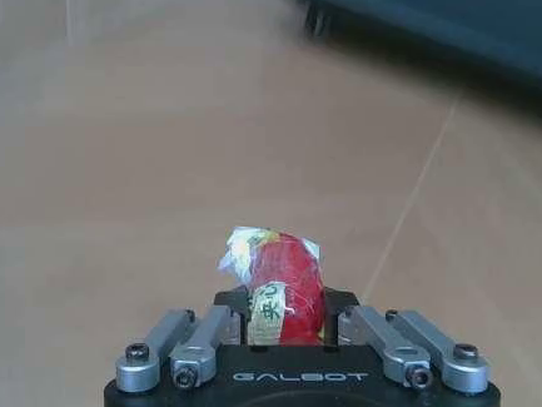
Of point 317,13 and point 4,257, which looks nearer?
point 4,257

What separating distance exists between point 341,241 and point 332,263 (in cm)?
2.4

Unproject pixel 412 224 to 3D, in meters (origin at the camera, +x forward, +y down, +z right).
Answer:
(0.420, 0.018, 0.120)

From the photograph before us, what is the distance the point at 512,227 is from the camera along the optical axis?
440mm

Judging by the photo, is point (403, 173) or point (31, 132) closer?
point (31, 132)

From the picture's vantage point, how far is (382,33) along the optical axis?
537 mm

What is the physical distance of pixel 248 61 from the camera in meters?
0.554

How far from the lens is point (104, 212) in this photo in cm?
37.1

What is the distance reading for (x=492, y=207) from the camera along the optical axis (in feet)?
1.488

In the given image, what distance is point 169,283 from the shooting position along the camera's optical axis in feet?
1.116

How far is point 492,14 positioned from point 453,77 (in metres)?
0.082

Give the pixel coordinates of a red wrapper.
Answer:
(278,284)

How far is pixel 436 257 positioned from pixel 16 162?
1.142 feet

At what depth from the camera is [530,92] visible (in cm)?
61.0

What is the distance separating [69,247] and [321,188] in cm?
21.0

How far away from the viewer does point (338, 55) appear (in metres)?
0.596

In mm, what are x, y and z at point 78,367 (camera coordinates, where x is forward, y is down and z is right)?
(290, 97, -114)

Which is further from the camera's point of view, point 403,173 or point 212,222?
point 403,173
